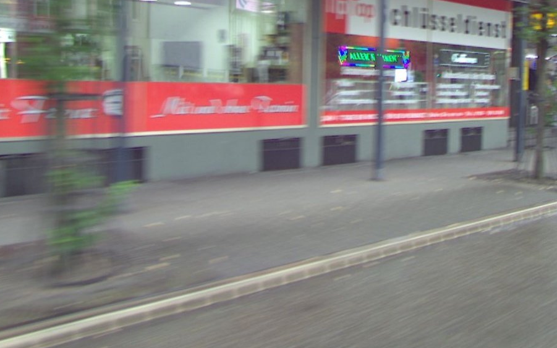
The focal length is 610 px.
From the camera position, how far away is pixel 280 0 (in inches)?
426

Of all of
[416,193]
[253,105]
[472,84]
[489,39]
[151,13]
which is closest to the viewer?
[416,193]

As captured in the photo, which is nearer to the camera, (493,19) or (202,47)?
(202,47)

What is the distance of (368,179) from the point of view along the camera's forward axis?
31.1 ft

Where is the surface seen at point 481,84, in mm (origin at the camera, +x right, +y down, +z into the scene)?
(4748, -2017, 14218)

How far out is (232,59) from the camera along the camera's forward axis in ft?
39.2

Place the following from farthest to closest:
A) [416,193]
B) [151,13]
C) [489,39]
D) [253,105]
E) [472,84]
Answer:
[472,84] > [489,39] > [151,13] > [253,105] > [416,193]

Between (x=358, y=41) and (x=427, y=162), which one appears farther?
(x=358, y=41)

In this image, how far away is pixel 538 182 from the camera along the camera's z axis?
992 cm

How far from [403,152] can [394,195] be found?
14.0ft

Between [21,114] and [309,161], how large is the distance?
4982 millimetres

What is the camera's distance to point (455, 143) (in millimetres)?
13661

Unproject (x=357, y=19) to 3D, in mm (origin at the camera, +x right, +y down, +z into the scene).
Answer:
(1468, -2748, 11161)

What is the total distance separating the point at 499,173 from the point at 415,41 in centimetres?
418

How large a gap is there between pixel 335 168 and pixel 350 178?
1.00 m

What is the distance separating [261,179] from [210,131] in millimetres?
1069

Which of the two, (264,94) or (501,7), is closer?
(264,94)

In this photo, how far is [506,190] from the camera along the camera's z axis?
898 cm

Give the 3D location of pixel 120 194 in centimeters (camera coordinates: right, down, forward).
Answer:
(-197, 24, 772)

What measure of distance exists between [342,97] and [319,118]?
0.71 metres

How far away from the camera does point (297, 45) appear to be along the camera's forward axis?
10310mm

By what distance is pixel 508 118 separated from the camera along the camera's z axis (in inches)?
671

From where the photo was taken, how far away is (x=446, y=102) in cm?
1431
